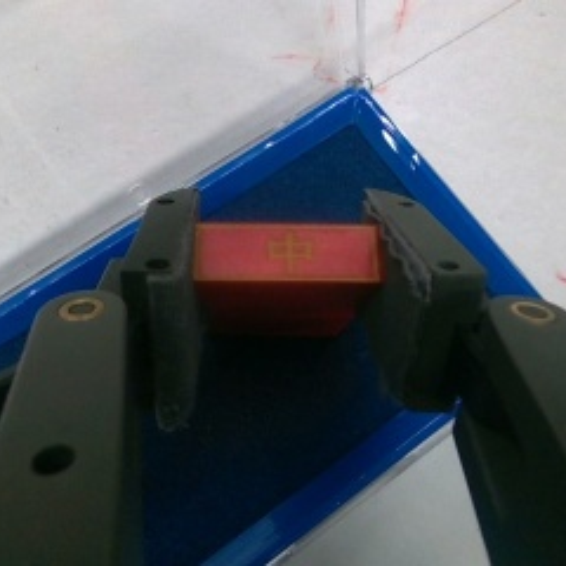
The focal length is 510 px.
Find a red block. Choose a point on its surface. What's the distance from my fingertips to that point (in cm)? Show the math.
Where the fingertips would meet: at (268, 261), depth ≈ 10.8 cm
Red block: at (288, 277), depth ≈ 8.6 cm
Forward = object depth - fingertip depth = 8.6 - 10.8 = -2.2 cm
Right of the fingertips ≈ 0.3 cm
Down from the fingertips ≈ 0.4 cm
Straight-line distance = √(forward² + right² + down²) = √((-2.2)² + 0.3² + 0.4²) = 2.3 cm
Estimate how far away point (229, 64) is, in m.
0.159
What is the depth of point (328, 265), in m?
0.088
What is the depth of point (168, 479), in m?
0.114
